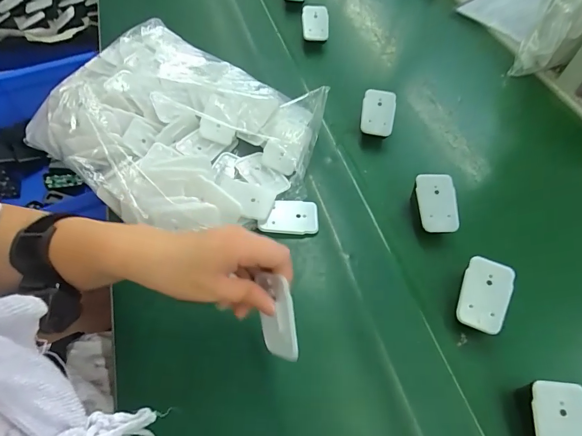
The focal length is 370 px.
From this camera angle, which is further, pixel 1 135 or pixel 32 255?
pixel 1 135

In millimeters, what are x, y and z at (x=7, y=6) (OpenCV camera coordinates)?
(-664, -496, 863)

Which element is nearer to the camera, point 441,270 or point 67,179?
point 441,270

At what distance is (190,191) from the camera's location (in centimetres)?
40.9

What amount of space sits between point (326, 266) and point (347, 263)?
0.02 metres

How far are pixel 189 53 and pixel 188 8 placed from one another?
476 mm

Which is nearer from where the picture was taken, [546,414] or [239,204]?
[546,414]

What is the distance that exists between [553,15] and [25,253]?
0.70m

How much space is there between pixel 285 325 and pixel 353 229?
187 mm

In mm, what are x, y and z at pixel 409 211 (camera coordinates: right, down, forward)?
(143, -7, 446)

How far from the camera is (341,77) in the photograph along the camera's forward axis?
68.8cm

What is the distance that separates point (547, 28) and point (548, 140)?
0.529 ft

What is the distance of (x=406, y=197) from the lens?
1.520 feet

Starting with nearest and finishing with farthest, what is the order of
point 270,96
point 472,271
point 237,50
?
point 472,271, point 270,96, point 237,50

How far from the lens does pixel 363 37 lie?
2.071 feet

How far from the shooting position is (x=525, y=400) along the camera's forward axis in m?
0.31

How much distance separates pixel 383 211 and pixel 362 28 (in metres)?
0.36

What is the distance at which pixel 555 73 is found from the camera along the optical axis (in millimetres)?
571

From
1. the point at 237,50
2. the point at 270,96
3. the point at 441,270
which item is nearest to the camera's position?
the point at 441,270

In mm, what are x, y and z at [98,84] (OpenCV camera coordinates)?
(-239, -166, 460)

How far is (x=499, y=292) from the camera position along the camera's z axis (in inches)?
14.02

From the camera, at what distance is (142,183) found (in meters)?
0.40

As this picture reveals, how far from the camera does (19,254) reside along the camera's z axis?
11.71 inches
